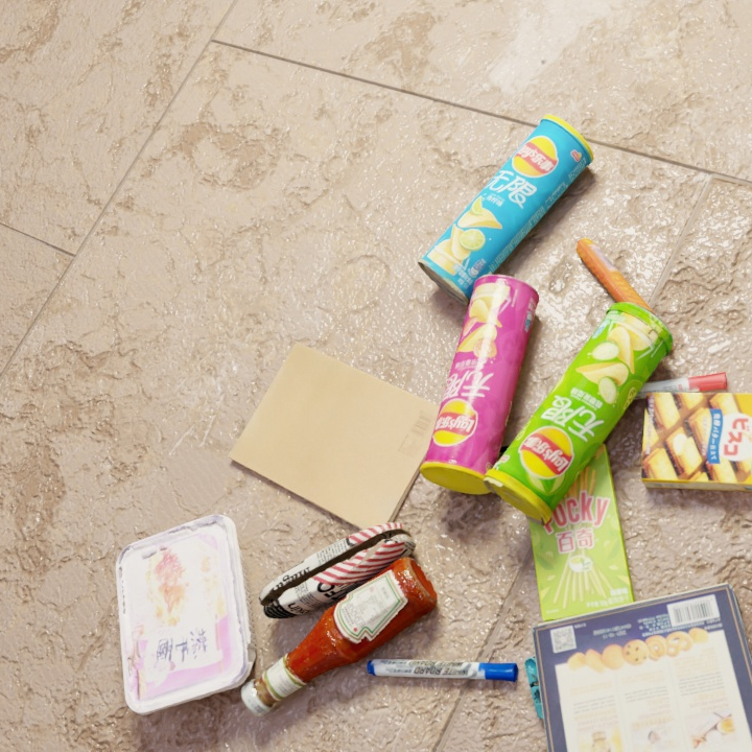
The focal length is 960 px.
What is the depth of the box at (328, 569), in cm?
93.1
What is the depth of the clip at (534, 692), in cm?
86.1
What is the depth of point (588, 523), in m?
0.883
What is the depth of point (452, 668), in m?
0.885
